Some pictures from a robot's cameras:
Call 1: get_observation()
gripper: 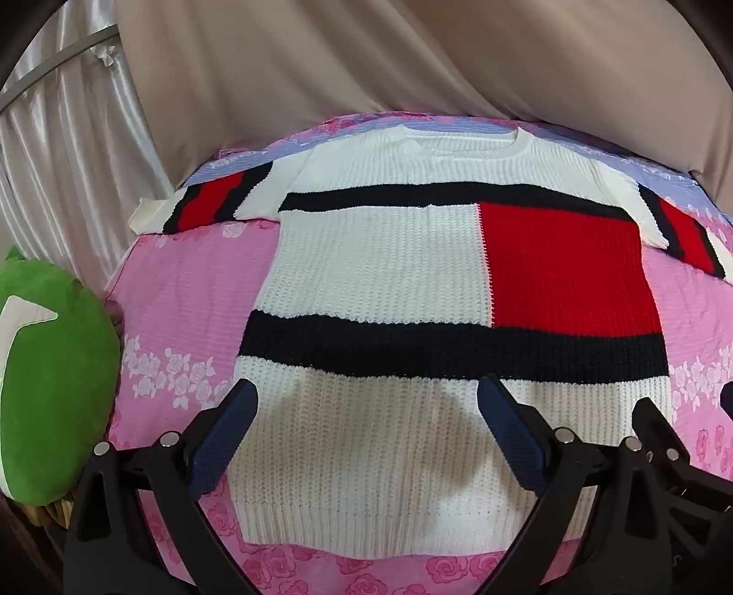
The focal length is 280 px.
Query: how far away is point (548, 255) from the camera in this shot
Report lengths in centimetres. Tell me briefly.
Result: Around 24 centimeters.
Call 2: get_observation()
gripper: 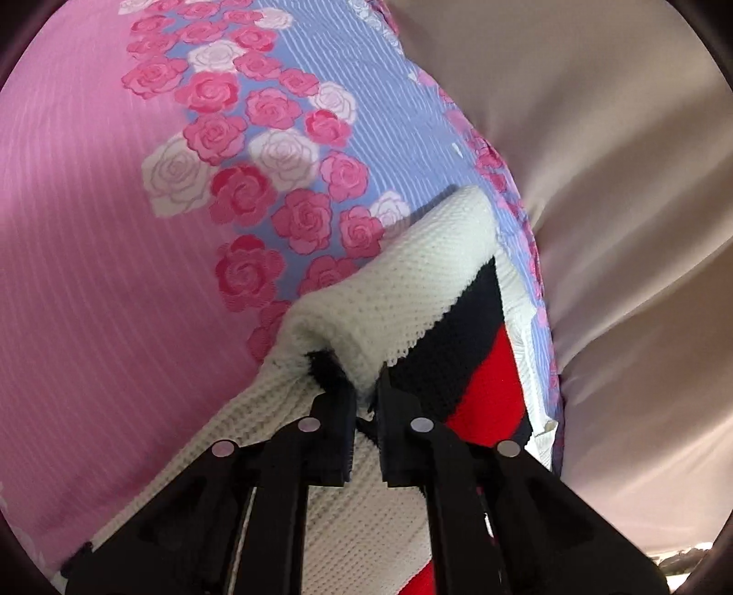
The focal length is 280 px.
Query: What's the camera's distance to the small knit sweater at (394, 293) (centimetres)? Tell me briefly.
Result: It's 12 centimeters away.
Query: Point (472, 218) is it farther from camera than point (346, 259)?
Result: yep
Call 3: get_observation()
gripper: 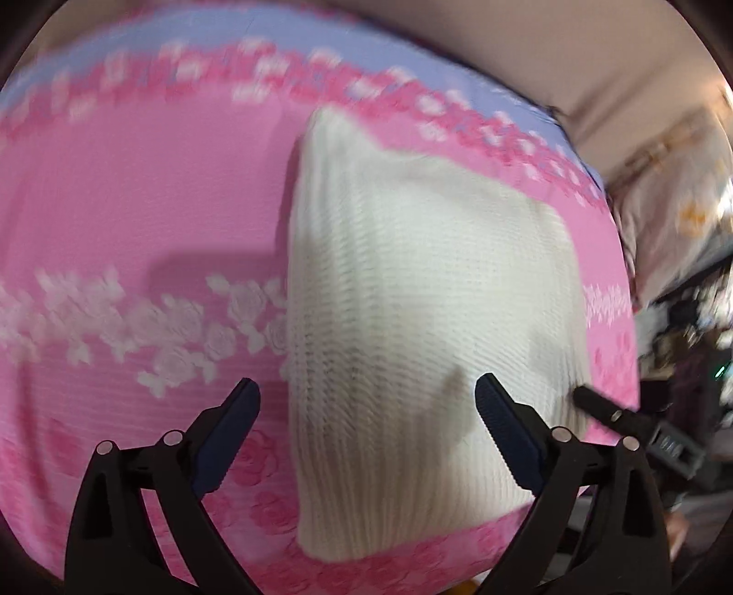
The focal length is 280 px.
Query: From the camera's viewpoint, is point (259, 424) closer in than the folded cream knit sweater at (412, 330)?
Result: nope
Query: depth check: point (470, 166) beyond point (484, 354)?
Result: yep
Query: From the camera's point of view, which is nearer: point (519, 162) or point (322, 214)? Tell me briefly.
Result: It looks like point (322, 214) is nearer.
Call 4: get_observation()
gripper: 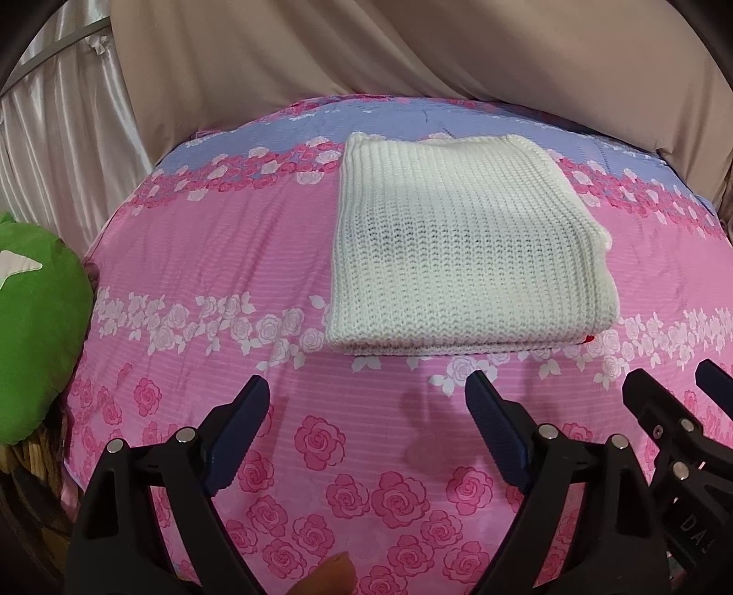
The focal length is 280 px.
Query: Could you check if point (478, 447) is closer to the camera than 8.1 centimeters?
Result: nope
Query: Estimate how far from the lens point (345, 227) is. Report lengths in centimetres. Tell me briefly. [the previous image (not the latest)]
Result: 12 centimeters, roughly.
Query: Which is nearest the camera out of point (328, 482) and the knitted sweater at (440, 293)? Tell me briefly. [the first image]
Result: Point (328, 482) is closer.
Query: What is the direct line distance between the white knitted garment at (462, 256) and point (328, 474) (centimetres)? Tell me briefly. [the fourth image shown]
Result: Looks like 17 centimeters.
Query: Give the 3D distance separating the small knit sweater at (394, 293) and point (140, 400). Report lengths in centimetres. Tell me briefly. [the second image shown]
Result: Roughly 12 centimeters in a straight line.
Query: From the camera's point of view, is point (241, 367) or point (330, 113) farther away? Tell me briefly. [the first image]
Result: Point (330, 113), by depth.
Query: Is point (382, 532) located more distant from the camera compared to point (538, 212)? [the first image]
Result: nope
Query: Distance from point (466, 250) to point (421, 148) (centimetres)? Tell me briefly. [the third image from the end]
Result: It's about 10 centimeters.
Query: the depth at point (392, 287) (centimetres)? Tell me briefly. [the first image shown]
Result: Roughly 25 centimeters from the viewpoint.
